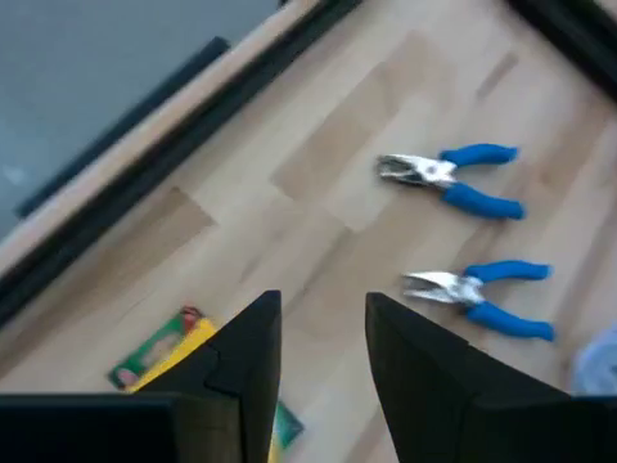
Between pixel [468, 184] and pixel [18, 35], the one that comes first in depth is pixel [468, 184].
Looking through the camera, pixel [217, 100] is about 31.8 centimeters away.
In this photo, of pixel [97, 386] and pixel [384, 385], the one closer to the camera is pixel [384, 385].
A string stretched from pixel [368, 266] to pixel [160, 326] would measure 16.1 centimeters.
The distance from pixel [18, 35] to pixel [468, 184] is 131.2 centimeters.
